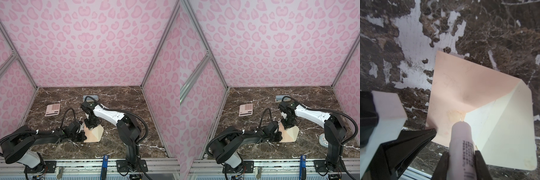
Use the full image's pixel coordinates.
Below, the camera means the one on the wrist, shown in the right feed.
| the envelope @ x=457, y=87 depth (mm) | 147 |
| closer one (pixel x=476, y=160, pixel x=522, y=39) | pixel x=476, y=160 |
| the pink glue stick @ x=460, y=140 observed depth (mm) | 93 |
